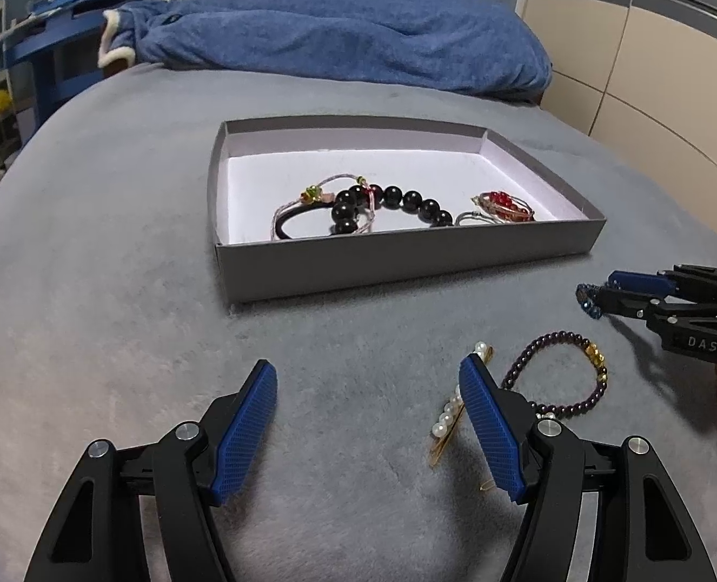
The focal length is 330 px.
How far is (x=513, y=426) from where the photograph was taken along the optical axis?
0.07m

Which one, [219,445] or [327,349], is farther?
[327,349]

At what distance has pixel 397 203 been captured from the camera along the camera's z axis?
0.23 meters

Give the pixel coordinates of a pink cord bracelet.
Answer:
[314, 198]

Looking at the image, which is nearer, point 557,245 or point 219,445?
point 219,445

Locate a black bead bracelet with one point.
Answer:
(397,201)

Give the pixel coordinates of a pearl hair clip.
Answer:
(458, 403)

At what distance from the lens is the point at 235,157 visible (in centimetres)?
27.1

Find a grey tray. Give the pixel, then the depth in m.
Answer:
(407,258), 0.168 m

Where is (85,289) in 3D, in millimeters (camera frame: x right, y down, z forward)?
(-157, 1, 143)

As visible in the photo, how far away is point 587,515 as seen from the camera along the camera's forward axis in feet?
0.30

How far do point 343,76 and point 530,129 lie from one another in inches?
19.94

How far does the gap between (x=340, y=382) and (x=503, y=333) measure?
91 millimetres

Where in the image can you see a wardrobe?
[666,58]

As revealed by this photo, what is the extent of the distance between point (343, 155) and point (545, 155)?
0.38 metres

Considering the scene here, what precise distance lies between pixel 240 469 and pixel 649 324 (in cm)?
23.3

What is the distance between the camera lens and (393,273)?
173 mm

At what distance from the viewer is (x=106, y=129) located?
310 mm

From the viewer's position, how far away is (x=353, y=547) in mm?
87

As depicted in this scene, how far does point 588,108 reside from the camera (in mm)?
1144

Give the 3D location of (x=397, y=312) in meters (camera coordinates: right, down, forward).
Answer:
(0.019, 0.011, 0.168)

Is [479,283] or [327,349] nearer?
[327,349]

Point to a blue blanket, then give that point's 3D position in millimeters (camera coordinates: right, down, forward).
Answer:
[347,41], at (-37, -676, 722)
